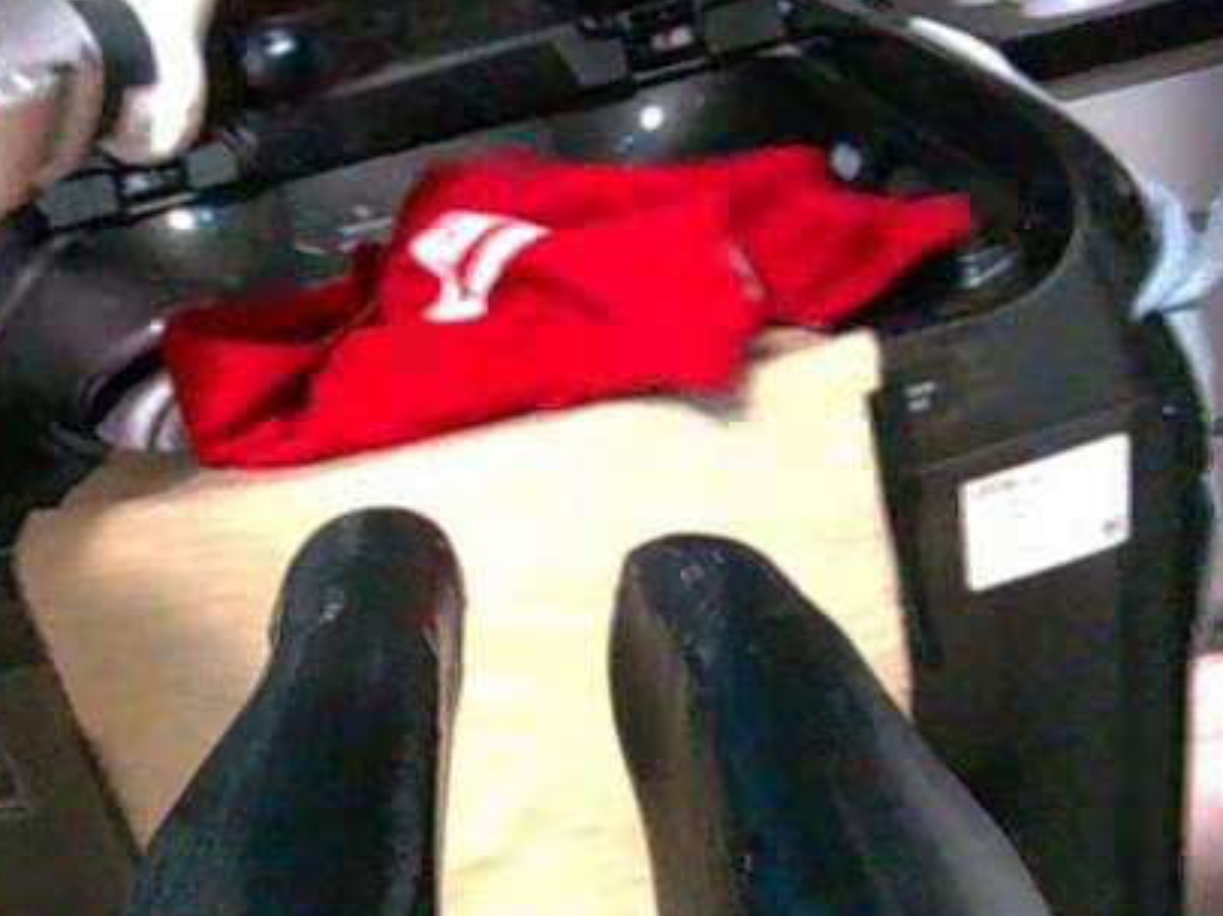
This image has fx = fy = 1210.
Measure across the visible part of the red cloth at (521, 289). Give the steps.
Real span ~ 31.7 cm
Opposite edges: (168, 350), (967, 213)
Span in pixels = sqrt((967 - 168)**2 + (350 - 213)**2) = 811 px
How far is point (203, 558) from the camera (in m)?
0.443
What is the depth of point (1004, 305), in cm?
41.1
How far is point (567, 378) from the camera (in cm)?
42.4
